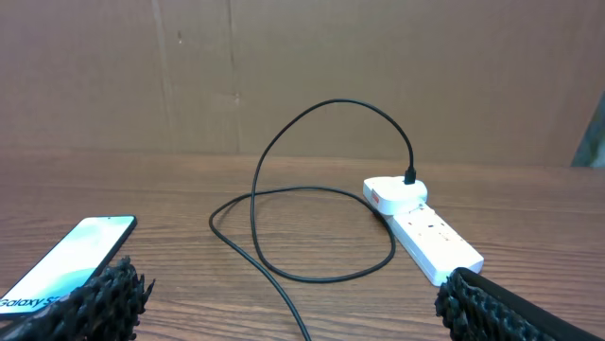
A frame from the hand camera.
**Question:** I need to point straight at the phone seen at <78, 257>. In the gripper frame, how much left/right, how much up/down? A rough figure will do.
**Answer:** The in-plane displacement from the gripper axis to the phone seen at <78, 257> amounts to 26 centimeters left and 17 centimeters down.

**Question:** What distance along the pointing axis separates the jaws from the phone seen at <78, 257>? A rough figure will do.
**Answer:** 21 centimeters forward.

